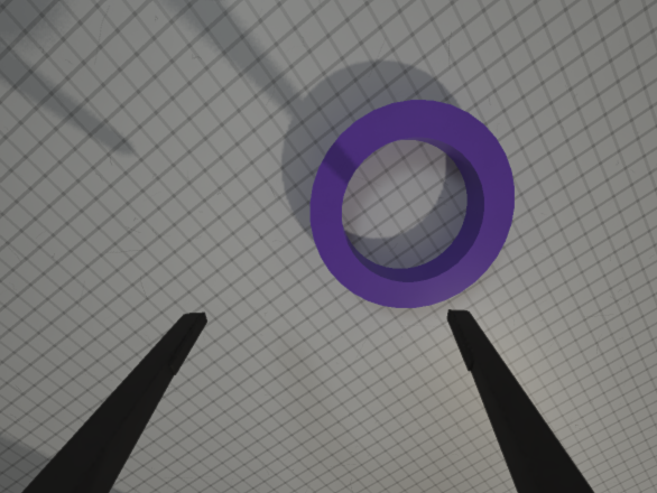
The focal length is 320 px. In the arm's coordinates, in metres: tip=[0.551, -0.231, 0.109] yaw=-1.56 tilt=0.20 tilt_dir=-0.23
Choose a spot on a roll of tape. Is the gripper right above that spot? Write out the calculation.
Roll of tape: pixel (478, 222)
Where the gripper would land: (329, 259)
Error right in the image ≈ 0.083 m
Error up in the image ≈ 0.025 m
Image right, in the arm's axes = (cos(yaw), sin(yaw)) = (cos(-1.56), sin(-1.56)) = (0.011, -1.000)
Image up, in the arm's axes = (-sin(yaw), cos(yaw)) = (1.000, 0.011)
Move = error right × image right + error up × image up = 0.083 × (0.011, -1.000) + 0.025 × (1.000, 0.011) = (0.026, -0.083) m
New position = tip + move = (0.551, -0.231) + (0.026, -0.083) = (0.577, -0.314) m
Length of the move = √(0.026² + (-0.083)²) = 0.087 m
Lined up (within 0.02 m)? 0.087 ≥ 0.02, so no
